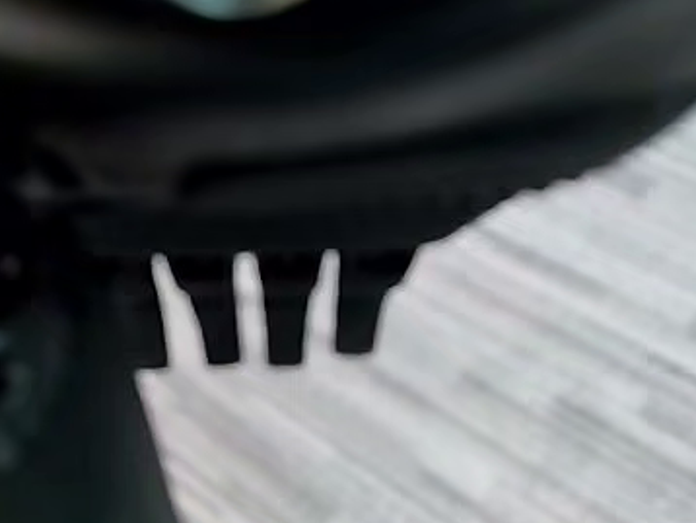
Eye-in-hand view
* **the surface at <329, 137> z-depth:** 56 mm
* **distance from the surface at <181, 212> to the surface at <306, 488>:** 581 mm
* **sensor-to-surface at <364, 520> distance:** 573 mm
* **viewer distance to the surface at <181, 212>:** 63 mm
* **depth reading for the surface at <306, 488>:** 590 mm
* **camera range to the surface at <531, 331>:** 650 mm
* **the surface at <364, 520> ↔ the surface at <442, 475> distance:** 92 mm
